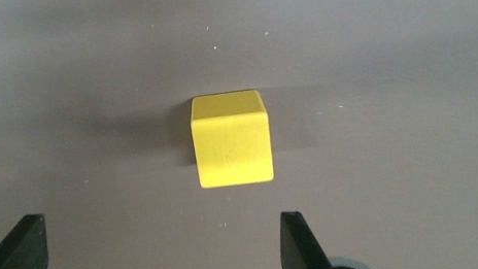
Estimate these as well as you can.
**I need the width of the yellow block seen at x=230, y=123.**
49 mm or so.

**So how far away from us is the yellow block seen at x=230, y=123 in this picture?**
That's 256 mm.

